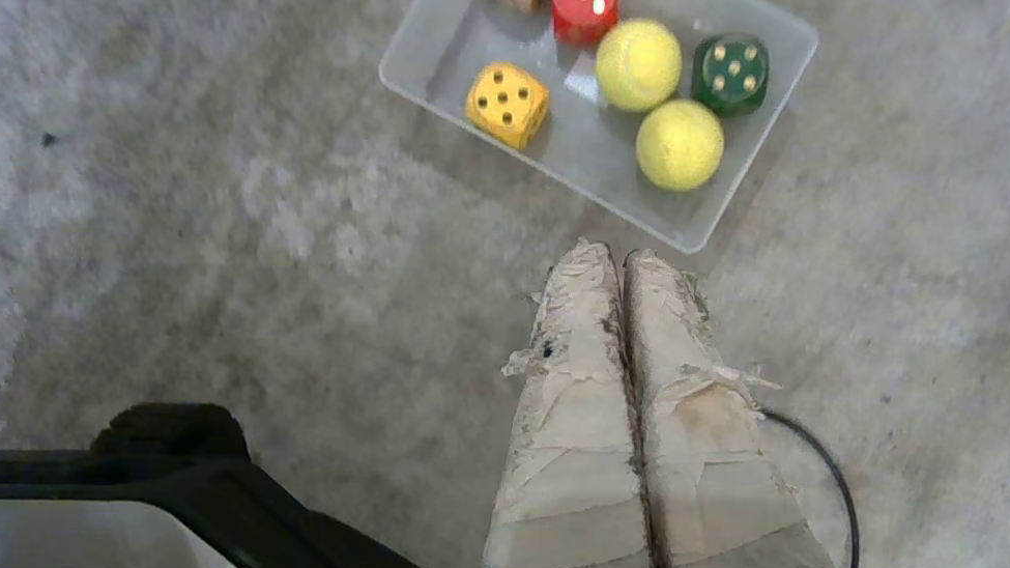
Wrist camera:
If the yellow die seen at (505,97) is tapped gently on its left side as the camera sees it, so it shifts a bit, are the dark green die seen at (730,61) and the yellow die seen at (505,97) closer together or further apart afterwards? Closer together.
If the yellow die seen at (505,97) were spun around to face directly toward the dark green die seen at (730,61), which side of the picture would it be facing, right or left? Right.
